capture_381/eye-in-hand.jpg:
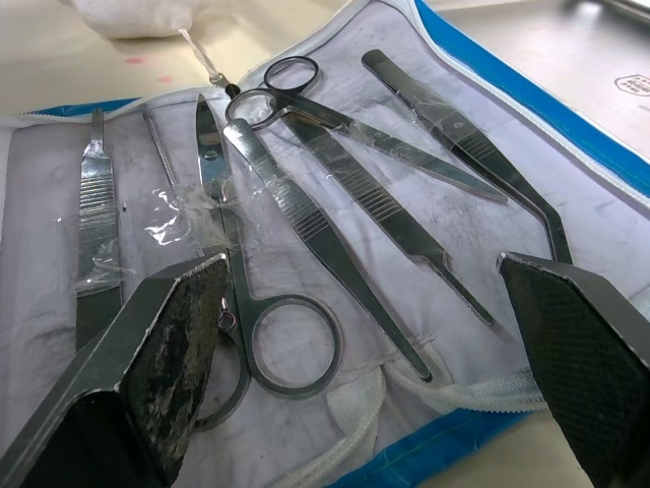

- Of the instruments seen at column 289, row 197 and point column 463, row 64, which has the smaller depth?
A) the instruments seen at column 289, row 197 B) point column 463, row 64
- A
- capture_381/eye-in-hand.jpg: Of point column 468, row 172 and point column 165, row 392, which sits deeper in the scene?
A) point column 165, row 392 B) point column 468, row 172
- B
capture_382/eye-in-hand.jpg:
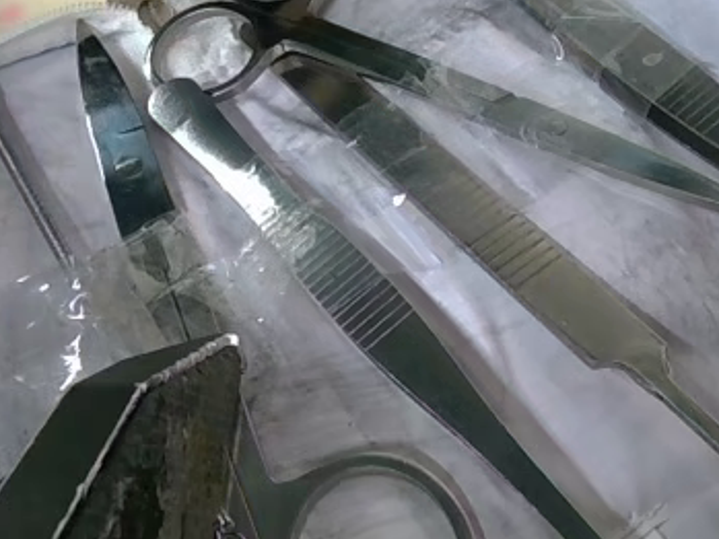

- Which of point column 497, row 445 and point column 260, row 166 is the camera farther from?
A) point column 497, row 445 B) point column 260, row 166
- B
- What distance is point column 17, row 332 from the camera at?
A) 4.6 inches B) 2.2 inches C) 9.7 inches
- A
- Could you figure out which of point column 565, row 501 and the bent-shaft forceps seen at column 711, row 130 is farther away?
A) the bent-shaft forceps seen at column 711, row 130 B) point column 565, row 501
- A
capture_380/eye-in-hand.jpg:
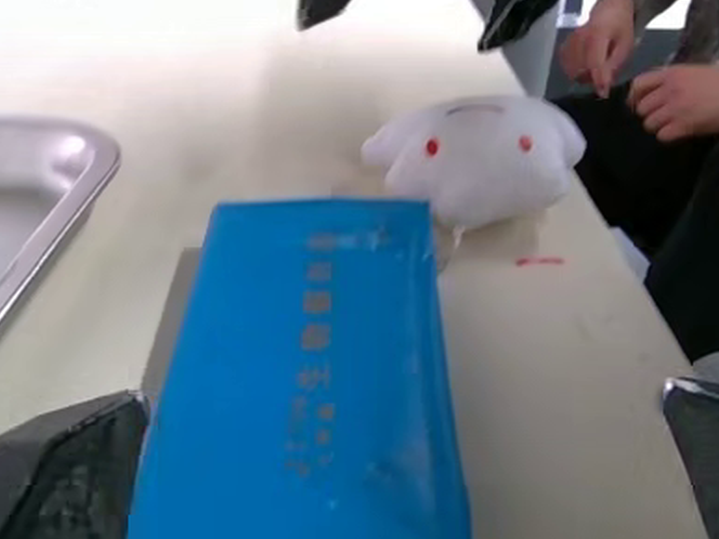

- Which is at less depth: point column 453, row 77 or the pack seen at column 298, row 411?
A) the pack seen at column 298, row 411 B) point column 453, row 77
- A
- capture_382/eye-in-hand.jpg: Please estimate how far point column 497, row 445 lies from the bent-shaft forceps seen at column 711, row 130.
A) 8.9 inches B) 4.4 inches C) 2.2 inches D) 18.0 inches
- C
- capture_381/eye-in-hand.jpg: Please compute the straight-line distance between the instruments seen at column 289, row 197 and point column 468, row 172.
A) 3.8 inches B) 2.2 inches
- B
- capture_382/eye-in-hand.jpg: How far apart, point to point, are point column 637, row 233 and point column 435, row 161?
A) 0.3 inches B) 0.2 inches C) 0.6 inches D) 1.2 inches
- D
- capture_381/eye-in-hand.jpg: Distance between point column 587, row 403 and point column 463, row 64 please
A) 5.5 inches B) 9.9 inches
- A
